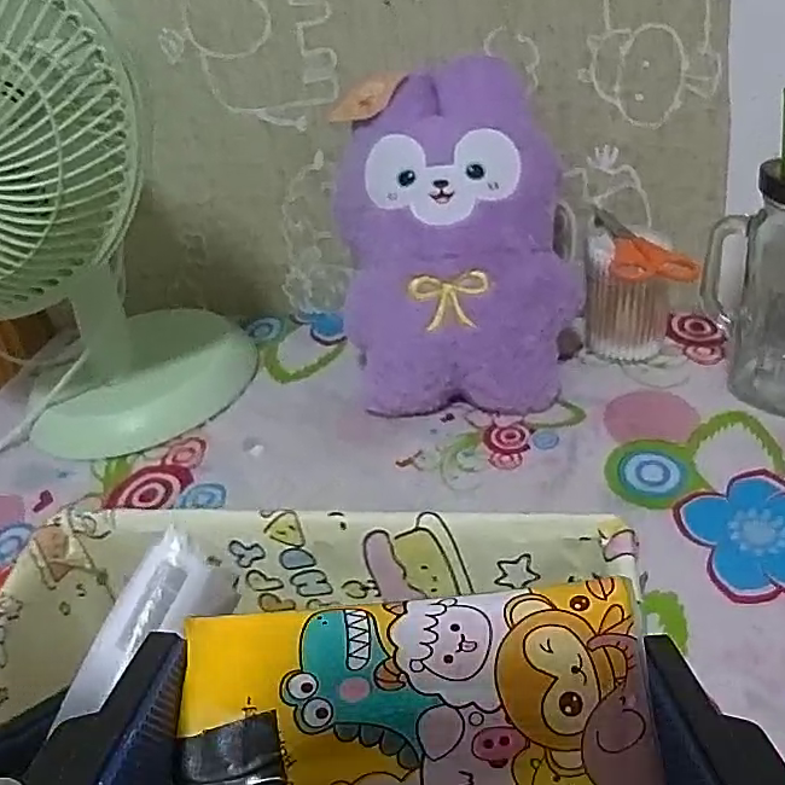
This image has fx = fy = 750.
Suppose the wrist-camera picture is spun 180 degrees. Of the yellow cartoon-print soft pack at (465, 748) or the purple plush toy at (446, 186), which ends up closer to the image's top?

the yellow cartoon-print soft pack

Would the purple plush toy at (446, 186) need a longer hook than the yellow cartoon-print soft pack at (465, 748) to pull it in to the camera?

yes

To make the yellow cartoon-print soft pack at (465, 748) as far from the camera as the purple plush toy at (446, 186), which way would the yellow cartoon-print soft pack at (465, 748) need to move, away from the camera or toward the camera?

away from the camera

